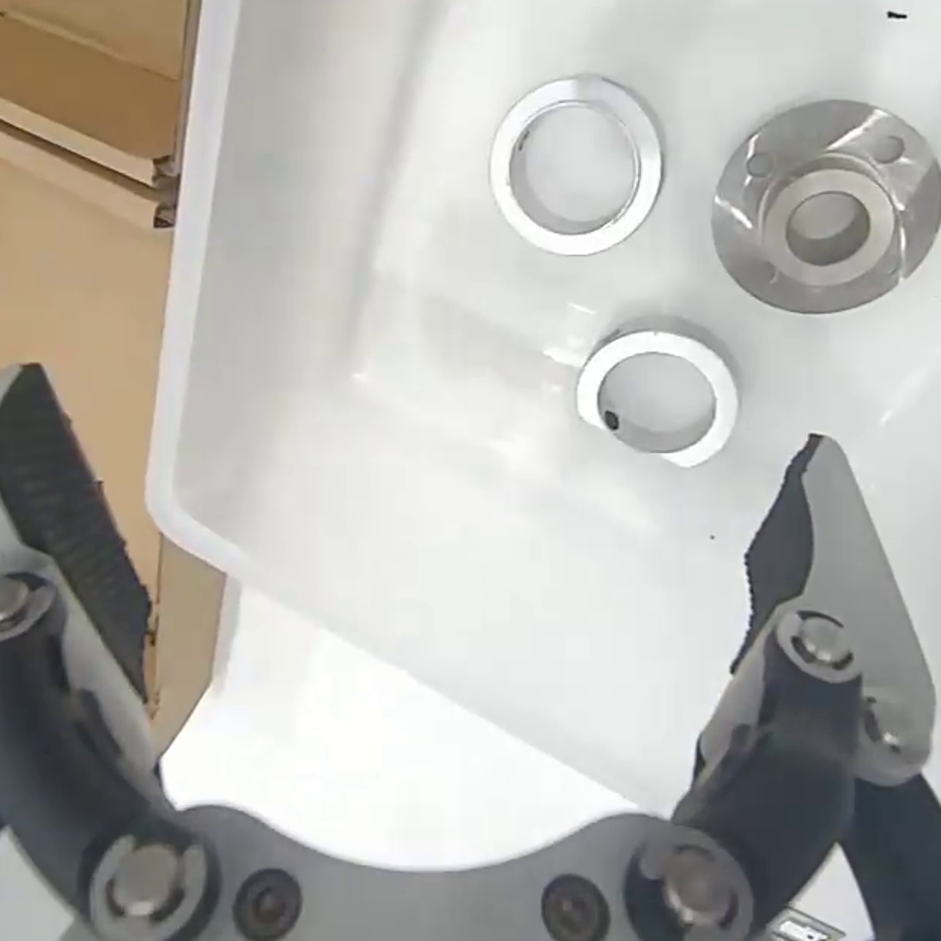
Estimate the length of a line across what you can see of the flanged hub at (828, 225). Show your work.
Real size ≈ 5.6 cm
Opposite edges: (828, 100), (828, 314)
Size in pixels = 314 − 100 = 214 px
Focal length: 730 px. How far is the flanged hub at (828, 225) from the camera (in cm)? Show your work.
Depth = focal length × real size / size in pixels = 730 × 5.6 / 214 = 19.1 cm
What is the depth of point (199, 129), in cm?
15.3
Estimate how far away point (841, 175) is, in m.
0.172
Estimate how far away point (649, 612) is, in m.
0.260
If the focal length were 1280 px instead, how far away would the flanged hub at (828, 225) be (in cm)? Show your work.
Depth = focal length × real size / size in pixels = 1280 × 5.6 / 214 = 33.5 cm
